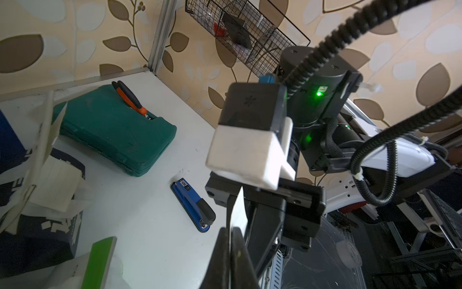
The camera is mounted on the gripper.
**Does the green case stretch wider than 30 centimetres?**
No

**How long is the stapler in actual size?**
14.7 centimetres

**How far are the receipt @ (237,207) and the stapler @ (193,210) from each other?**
39.2 centimetres

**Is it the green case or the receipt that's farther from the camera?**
The green case

